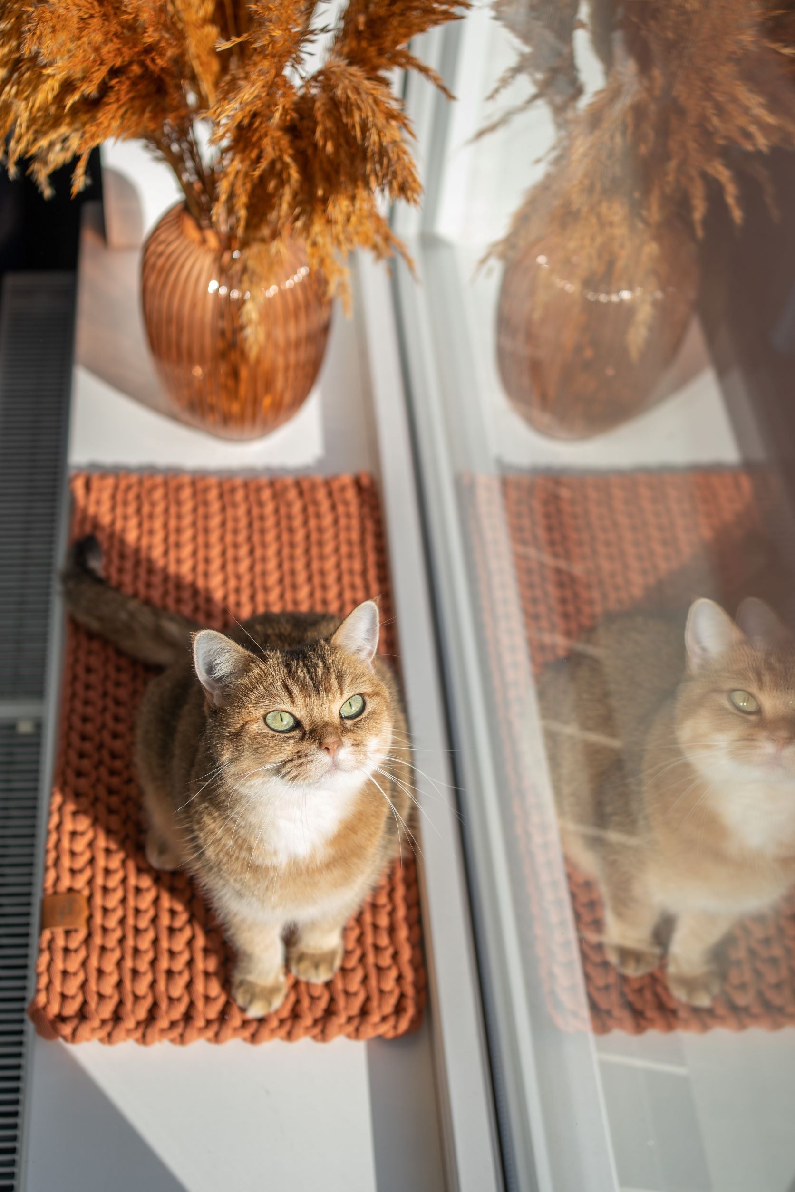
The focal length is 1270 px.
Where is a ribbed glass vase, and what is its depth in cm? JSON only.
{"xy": [217, 338], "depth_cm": 115.3}
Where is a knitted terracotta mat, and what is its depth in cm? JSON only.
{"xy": [97, 788], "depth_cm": 105.9}
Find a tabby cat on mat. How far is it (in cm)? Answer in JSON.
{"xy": [264, 770], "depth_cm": 83.6}
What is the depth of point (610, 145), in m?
0.952
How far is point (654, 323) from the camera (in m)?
1.043
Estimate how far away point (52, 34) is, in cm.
85.8
